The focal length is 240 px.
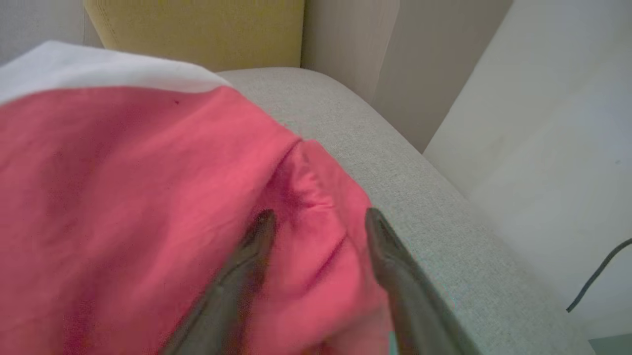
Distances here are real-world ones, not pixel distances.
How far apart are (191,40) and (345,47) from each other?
8.78 inches

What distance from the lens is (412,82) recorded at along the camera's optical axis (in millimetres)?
370

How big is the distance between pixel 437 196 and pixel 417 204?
0.078 feet

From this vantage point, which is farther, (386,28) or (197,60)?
(197,60)

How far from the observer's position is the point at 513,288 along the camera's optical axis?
17.4cm

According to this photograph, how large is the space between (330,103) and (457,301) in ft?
0.778

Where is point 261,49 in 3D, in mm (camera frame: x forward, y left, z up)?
(394, 89, 243)

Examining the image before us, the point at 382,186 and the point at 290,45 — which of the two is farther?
the point at 290,45

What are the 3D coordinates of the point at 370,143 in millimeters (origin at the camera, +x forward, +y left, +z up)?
(252, -56, 56)

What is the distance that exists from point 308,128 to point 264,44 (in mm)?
239

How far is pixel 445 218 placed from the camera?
0.670ft

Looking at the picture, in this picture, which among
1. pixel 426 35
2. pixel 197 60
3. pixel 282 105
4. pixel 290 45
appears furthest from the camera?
pixel 290 45

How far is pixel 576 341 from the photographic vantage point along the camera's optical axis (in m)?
0.154

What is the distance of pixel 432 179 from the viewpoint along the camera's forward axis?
230mm

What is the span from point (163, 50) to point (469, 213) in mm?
429

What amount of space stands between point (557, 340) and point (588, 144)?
0.272 meters

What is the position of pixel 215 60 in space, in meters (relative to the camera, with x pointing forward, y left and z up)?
(0.371, 0.155, 0.211)

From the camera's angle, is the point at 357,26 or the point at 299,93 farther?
the point at 357,26

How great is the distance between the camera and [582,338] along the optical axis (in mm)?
156

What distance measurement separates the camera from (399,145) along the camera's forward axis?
0.256 metres

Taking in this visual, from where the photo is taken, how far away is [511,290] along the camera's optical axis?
172mm

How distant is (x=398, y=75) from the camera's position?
0.350m

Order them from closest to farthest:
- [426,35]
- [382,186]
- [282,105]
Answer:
[382,186]
[282,105]
[426,35]
